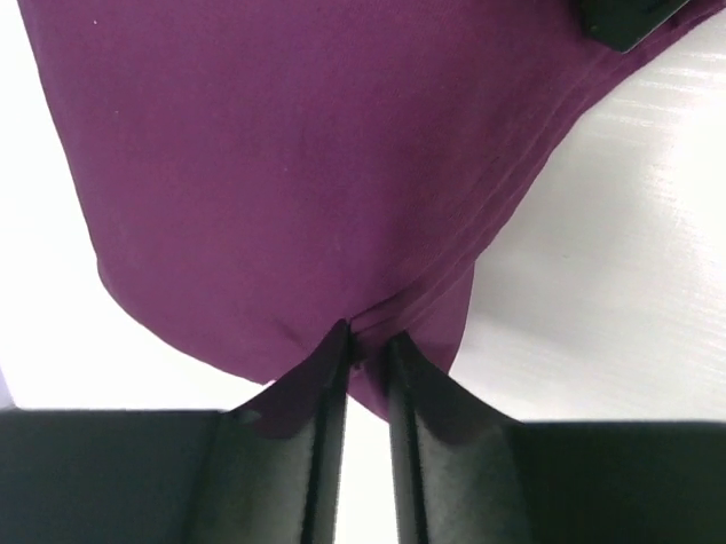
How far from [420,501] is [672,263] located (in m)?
0.13

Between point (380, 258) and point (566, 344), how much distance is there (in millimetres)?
86

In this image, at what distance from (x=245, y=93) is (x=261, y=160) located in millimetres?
21

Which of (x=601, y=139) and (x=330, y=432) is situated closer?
(x=330, y=432)

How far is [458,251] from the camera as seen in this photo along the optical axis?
0.14m

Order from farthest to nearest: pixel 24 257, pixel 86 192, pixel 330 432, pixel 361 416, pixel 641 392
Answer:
pixel 24 257 > pixel 361 416 > pixel 86 192 > pixel 641 392 > pixel 330 432

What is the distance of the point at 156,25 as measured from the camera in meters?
0.14

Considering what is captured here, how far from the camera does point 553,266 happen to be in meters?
0.16

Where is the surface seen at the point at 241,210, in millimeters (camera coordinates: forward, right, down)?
(160, -43, -22)

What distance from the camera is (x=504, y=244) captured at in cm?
16.5

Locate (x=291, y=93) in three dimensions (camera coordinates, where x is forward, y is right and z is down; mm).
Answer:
(131, -21, -52)

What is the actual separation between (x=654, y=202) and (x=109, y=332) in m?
0.37

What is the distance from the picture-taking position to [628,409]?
165 mm

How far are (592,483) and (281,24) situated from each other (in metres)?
0.13

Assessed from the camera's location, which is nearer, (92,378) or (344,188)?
(344,188)

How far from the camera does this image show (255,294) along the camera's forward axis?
172mm

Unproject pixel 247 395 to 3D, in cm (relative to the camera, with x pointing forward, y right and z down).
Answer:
(29.0, -7.5, 8.0)

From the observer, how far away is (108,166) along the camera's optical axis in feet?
0.60

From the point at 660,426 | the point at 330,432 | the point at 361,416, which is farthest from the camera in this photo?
the point at 361,416

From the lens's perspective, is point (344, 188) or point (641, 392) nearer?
point (344, 188)

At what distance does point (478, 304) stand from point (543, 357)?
0.03m

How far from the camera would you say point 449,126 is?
11.7cm

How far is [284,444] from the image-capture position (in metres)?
0.04
